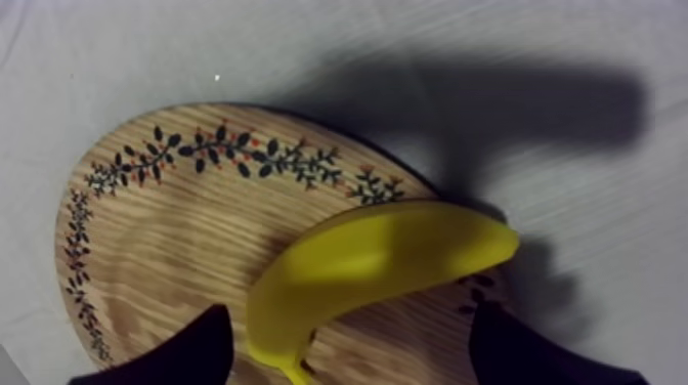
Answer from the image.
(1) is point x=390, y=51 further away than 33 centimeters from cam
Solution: No.
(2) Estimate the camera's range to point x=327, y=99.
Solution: 14 centimeters.
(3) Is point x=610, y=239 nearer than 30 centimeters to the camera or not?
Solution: Yes.
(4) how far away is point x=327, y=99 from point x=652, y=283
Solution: 17 centimeters.
